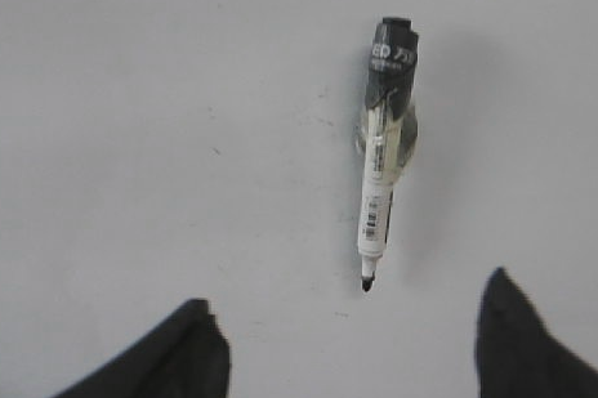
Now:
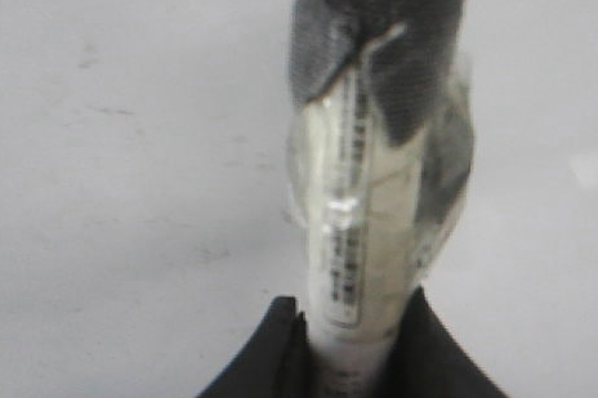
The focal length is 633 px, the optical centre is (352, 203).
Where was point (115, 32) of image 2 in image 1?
[346, 82]
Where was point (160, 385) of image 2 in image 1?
[281, 302]
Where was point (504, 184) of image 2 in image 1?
[514, 210]
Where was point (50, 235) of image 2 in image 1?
[267, 181]
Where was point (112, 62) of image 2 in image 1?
[339, 96]
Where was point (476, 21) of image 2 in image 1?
[514, 115]
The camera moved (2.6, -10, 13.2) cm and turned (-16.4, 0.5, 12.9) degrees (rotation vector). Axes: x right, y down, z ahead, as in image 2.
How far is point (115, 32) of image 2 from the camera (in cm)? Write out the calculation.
Same point in image 1: (346, 82)
Lens distortion: small
With the camera's turn undone = (346, 82) rotated by (16.4, -0.5, -12.9) degrees = (288, -115)
Disparity in x = 288 − 115 = 173 px
Pixels from centre = 288 − 352 = -64 px
Depth = (focal length × move right − pixels from centre × move ahead) / disparity = (633 × 2.6 − (-64) × 13.2) / 173 = (1645.8 − (-844.8)) / 173 = 2490.6 / 173 = 14.4 cm
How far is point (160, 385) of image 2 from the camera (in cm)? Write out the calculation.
Same point in image 1: (281, 302)
Lens distortion: small
With the camera's turn undone = (281, 302) rotated by (16.4, -0.5, -12.9) degrees = (279, 135)
Disparity in y = 135 − 385 = -250 px
Pixels from centre = 135 − 203 = -68 px
Depth = (focal length × move down − pixels from centre × move ahead) / disparity = (633 × (-10) − (-68) × 13.2) / (-250) = (-6330 − (-897.6)) / (-250) = -5432.4 / (-250) = 21.7 cm
